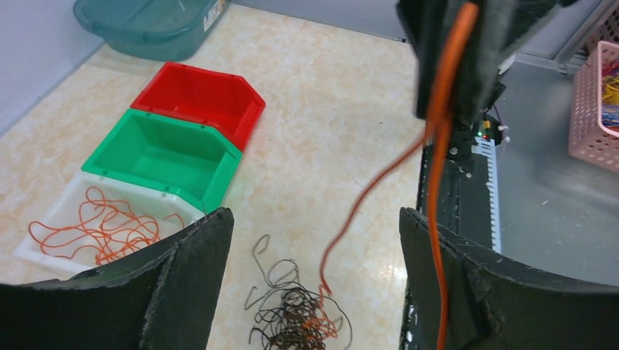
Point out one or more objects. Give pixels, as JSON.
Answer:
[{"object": "orange wire", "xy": [438, 109]}]

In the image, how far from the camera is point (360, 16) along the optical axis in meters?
0.806

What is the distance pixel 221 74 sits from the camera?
0.540 meters

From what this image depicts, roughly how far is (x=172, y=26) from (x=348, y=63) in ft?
1.383

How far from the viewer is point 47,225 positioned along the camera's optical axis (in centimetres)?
37.8

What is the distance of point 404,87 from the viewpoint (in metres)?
0.673

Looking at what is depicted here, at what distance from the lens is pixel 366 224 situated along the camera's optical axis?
0.493 meters

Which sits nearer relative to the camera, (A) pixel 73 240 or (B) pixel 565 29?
(A) pixel 73 240

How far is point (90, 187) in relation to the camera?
1.353ft

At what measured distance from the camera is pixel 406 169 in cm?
55.5

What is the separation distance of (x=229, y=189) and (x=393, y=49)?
1.687ft

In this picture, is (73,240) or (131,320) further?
(73,240)

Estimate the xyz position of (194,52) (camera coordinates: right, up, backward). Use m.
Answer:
(-0.260, 0.265, -0.679)

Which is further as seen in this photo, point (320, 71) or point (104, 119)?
point (320, 71)

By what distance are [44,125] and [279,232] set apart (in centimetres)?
46.4

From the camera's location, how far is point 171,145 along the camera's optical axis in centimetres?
51.9

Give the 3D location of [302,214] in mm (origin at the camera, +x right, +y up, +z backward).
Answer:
(-19, -62, -494)

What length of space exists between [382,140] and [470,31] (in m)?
0.536
